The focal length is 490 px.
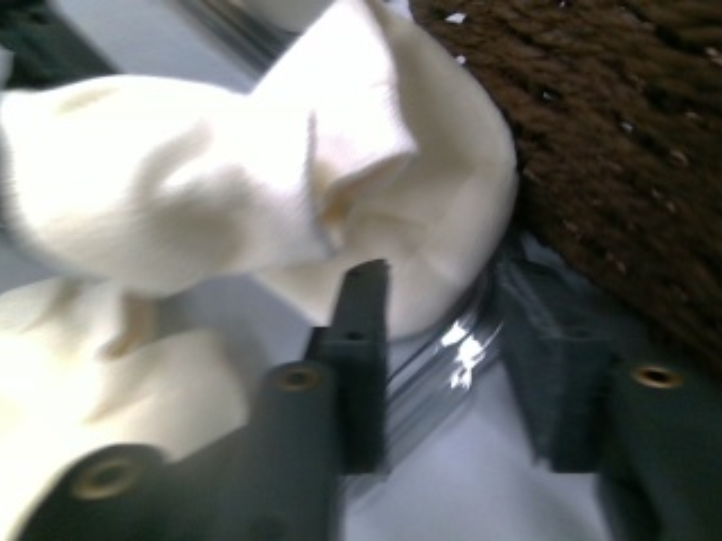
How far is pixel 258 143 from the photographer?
67mm

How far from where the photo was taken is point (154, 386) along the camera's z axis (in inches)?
5.30

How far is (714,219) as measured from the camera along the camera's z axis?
7.9 cm

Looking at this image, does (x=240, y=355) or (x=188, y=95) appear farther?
(x=240, y=355)

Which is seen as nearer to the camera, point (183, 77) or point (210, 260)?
point (210, 260)

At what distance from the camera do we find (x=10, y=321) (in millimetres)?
140

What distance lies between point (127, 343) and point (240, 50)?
123 mm

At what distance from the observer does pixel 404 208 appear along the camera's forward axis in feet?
0.337

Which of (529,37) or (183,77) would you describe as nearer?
(529,37)

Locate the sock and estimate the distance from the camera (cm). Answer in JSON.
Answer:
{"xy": [265, 181], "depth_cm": 6.7}

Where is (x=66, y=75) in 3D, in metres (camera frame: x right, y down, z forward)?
(-0.055, -0.037, 0.097)

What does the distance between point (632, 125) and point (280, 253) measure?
6.4cm

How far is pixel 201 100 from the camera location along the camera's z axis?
0.071 metres

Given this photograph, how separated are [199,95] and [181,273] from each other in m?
0.026

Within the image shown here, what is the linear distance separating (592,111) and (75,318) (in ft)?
0.447

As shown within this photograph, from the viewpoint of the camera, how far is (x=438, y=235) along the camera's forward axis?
0.337ft

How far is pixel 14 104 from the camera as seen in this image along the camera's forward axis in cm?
7.8

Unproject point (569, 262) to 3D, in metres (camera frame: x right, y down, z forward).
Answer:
(0.053, -0.002, 0.121)
